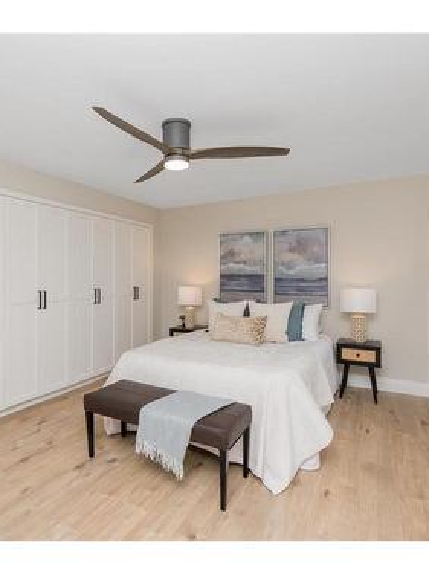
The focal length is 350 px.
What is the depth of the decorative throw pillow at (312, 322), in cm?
374.1
